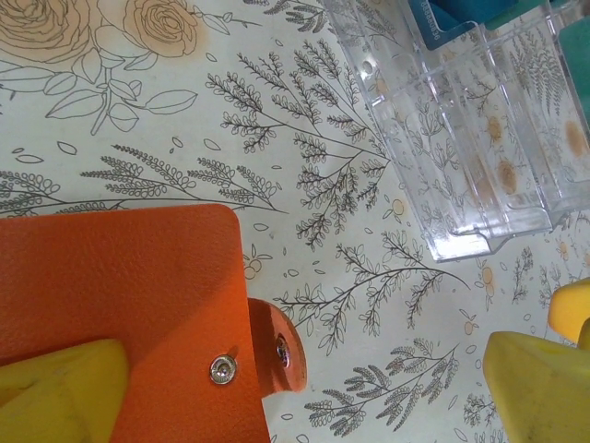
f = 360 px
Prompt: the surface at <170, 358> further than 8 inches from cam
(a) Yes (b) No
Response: (b) No

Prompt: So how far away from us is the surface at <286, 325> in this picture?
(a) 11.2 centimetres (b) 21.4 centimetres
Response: (a) 11.2 centimetres

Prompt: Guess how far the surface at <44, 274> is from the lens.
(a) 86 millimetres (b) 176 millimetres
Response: (a) 86 millimetres

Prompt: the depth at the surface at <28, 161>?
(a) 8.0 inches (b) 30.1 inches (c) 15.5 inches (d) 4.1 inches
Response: (d) 4.1 inches

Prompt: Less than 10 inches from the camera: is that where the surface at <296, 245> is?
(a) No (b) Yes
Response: (b) Yes

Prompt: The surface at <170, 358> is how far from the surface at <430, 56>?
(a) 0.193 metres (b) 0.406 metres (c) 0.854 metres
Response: (a) 0.193 metres

